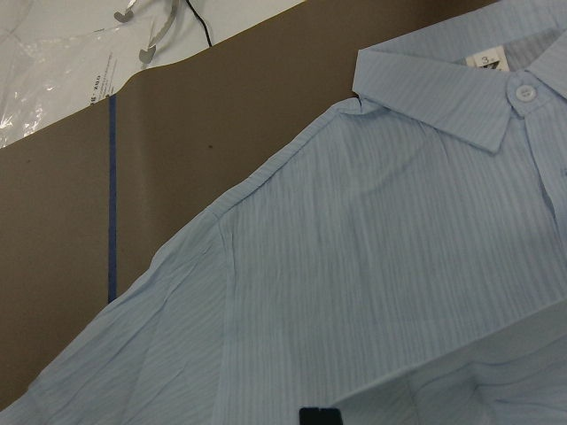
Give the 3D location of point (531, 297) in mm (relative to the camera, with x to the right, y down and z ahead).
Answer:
(149, 53, 248)

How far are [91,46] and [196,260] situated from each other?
52.0cm

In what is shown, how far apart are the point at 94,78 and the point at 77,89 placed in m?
0.036

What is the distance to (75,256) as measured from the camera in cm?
41.9

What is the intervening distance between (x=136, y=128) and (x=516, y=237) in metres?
0.367

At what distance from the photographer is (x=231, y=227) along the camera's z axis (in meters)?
0.352

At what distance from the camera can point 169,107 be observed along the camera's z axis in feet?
1.394

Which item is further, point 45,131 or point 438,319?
point 45,131

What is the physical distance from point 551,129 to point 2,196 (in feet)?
1.879

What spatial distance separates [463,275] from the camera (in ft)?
0.875

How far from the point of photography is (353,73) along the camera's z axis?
34.8 cm

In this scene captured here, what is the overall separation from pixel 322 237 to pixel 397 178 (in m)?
0.072

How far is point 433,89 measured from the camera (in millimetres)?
310

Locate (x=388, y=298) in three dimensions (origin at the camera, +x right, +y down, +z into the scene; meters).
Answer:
(0.071, 0.060, 0.282)

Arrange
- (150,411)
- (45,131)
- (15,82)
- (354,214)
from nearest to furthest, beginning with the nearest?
(354,214) < (150,411) < (45,131) < (15,82)

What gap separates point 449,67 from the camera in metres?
0.311

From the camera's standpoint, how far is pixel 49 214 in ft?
1.491

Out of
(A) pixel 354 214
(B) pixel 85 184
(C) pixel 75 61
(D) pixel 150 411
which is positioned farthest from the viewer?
(C) pixel 75 61

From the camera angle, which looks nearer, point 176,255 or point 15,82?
point 176,255

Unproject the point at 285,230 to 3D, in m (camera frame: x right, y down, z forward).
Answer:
(0.001, 0.016, 0.330)

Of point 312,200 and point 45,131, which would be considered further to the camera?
point 45,131

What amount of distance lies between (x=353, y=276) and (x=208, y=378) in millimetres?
139

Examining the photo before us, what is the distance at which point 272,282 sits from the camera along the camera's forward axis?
32.2 cm
